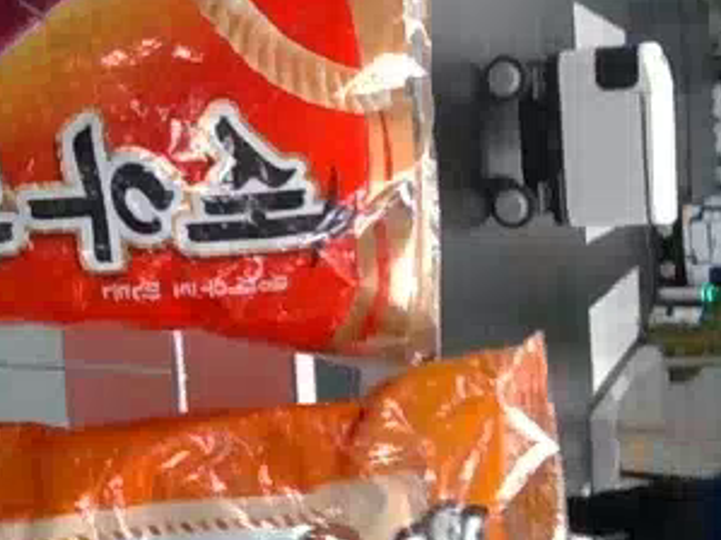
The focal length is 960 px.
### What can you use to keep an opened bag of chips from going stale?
A bag clip

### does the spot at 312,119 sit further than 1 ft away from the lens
no

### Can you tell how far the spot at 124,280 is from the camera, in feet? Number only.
0.6

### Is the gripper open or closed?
That can't be told, because no gripper fingers are clearly visible in the photo.

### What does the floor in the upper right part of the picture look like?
Dark grey with white markings

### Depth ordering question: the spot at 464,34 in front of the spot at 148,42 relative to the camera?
no

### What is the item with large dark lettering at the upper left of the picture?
It is a shiny red and orange plastic package.

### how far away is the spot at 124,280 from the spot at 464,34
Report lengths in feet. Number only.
11.9

